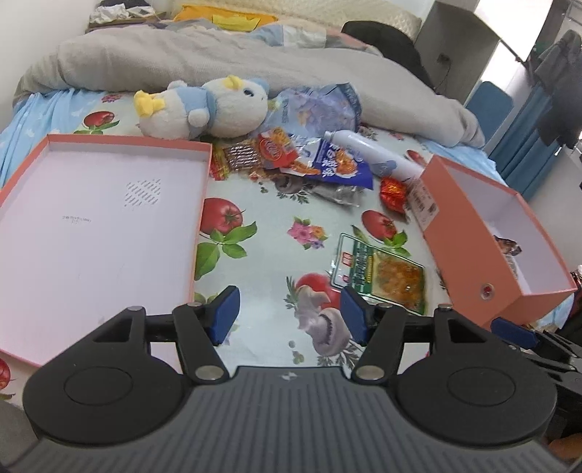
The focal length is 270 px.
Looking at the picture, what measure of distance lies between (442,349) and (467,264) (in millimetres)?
356

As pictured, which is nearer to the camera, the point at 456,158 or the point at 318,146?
the point at 318,146

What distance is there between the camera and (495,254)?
29.0 centimetres

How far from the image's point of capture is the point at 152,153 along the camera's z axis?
15.04 inches

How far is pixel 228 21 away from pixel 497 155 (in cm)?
259.8

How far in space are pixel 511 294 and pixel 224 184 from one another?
43.3 centimetres

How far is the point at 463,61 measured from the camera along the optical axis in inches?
62.58

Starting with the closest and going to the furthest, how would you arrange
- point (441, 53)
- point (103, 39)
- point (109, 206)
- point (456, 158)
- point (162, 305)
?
point (162, 305) < point (109, 206) < point (103, 39) < point (456, 158) < point (441, 53)

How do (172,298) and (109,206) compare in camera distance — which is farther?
(109,206)

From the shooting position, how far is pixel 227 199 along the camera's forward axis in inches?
14.86

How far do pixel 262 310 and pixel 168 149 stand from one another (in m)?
0.286

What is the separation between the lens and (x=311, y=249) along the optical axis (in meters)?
0.358

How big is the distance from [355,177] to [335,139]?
11.9 centimetres

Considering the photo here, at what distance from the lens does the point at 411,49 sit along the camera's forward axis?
1.047 meters

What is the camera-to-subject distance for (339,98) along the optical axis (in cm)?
53.9

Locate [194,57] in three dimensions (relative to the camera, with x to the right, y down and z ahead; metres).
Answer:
(-0.228, -0.402, 0.523)

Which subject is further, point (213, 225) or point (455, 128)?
point (455, 128)

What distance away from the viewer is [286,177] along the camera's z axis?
453mm

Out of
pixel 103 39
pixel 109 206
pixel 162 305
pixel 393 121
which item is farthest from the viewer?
pixel 393 121

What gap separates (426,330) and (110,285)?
283mm

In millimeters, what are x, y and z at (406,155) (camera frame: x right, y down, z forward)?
(311, -193, 663)

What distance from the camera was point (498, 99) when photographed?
4.524 ft

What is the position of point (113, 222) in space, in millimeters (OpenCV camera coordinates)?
(-220, -7, 287)
